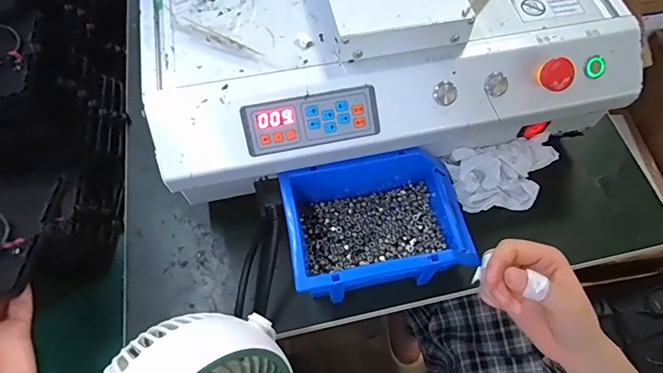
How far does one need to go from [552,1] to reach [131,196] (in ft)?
1.61

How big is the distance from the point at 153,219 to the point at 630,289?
0.97 m

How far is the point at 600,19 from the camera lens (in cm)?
39.4

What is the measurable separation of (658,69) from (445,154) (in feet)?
2.90

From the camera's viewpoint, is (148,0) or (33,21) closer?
(148,0)

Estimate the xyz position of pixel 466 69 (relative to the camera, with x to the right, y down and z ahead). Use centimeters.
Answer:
(12.2, -10.5, 37.7)

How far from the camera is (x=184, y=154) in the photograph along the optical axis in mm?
362

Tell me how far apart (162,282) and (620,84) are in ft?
1.63

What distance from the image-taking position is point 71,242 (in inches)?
17.90

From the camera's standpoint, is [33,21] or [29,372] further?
[33,21]

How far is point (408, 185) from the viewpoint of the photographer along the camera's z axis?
464mm

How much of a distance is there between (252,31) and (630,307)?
945 mm

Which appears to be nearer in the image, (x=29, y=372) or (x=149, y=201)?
(x=29, y=372)

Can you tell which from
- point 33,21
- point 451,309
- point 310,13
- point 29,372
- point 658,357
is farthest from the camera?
point 658,357

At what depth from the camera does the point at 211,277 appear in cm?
44.4

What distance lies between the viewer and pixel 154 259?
453 millimetres

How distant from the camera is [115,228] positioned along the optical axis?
1.579ft

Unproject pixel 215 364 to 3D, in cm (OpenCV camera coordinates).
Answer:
(-7.8, 12.1, 28.7)

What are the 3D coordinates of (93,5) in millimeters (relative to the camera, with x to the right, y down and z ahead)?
(-304, -232, 566)

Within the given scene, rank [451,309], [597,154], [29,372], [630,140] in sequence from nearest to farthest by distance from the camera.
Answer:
1. [29,372]
2. [597,154]
3. [451,309]
4. [630,140]

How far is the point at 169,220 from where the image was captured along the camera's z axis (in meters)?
0.47

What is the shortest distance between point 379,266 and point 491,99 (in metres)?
0.18

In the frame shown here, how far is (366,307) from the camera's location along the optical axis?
428 millimetres
